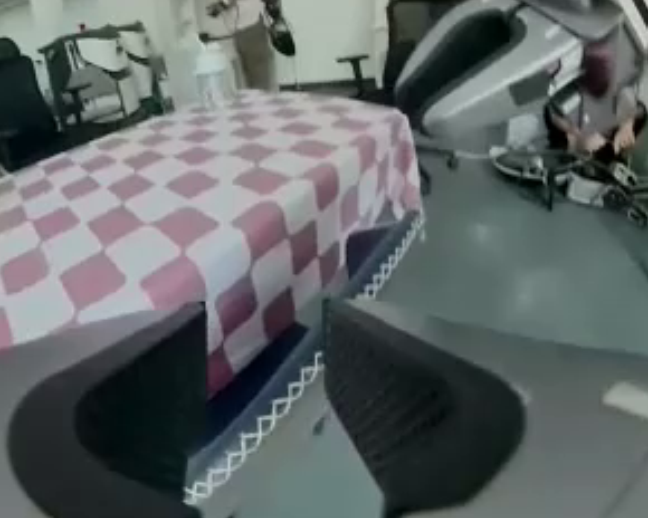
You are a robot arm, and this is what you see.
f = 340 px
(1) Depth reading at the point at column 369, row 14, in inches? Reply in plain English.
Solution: Close to 114.6 inches.
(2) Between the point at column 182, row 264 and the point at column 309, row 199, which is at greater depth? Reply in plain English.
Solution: Looks like the point at column 309, row 199.
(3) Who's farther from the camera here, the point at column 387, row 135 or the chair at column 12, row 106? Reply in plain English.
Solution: Farther: the chair at column 12, row 106
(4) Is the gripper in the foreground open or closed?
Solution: It is open.
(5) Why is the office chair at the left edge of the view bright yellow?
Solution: The office chair at the left edge is not yellow; it is black.
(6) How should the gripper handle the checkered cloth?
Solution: It should pinch the cloth gently near an edge and move it slowly so that nothing resting on it is disturbed.
